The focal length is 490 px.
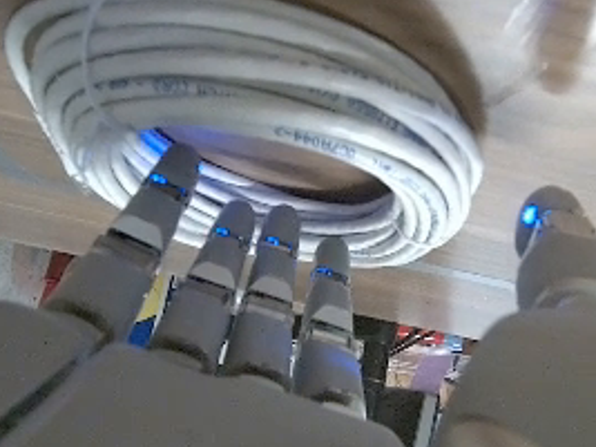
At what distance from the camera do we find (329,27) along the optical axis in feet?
0.39

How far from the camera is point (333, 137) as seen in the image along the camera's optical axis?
0.12 metres

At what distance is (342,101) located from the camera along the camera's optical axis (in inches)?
4.74

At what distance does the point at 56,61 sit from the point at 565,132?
0.15m

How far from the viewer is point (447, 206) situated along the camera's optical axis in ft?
0.51

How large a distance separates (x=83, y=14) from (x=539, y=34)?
0.364 ft

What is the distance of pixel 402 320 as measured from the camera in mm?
529

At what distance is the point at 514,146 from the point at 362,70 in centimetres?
6.8

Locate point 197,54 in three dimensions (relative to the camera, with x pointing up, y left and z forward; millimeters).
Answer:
(36, 22, 121)

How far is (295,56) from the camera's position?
0.12 m

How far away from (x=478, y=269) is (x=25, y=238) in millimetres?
425

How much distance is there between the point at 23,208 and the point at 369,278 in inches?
10.21

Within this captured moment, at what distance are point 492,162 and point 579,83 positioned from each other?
49 millimetres

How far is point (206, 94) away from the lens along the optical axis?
0.410 ft

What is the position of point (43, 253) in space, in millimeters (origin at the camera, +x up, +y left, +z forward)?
(-49, 414, 873)

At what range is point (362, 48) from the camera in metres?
0.12

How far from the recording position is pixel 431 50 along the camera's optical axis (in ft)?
0.41

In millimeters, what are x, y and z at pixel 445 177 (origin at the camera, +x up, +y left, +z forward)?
(12, -43, 140)
